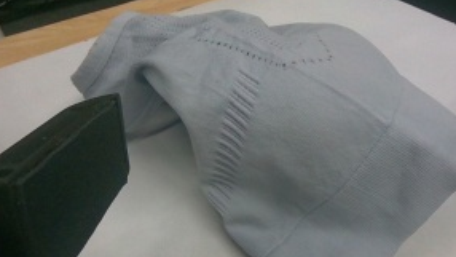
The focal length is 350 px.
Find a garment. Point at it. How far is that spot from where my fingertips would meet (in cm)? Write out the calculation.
Where the fingertips would meet: pixel (294, 119), depth ≈ 11.4 cm
Garment: pixel (302, 120), depth ≈ 18.9 cm
Ahead = object depth - fingertip depth = 18.9 - 11.4 = 7.5 cm
Right of the fingertips ≈ 1.1 cm
Down from the fingertips ≈ 0.5 cm
Distance = sqrt(ahead^2 + right^2 + down^2) = sqrt(7.5^2 + 1.1^2 + 0.5^2) = 7.6 cm
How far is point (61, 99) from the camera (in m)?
0.31
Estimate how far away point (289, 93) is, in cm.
19.0
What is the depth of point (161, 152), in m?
0.27
